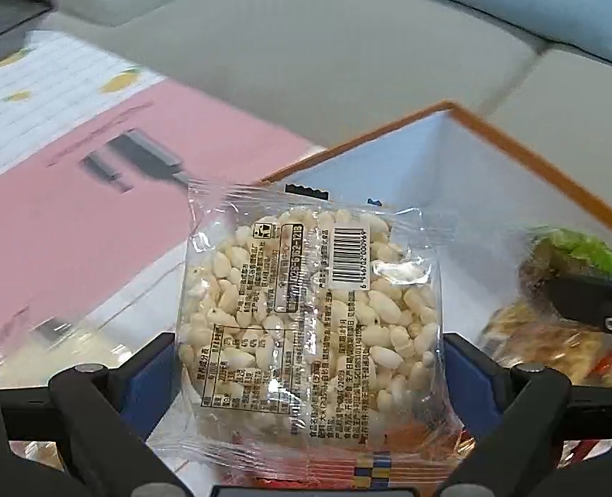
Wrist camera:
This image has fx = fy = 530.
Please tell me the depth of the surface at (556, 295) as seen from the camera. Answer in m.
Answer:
0.168m
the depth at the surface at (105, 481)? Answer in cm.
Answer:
6.4cm
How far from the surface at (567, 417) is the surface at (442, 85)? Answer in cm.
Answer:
61.3cm
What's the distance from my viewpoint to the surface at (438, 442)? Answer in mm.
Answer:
121mm
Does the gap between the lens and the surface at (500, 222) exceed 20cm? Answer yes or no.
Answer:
yes
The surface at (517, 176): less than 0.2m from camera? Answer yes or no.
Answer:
no
